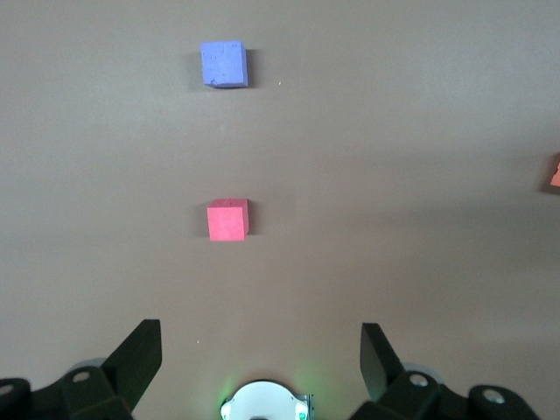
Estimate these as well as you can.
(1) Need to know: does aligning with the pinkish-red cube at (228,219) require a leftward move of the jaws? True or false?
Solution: True.
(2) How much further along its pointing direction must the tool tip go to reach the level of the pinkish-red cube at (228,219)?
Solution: Roughly 409 millimetres.
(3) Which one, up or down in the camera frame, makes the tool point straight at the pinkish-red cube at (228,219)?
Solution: Up.
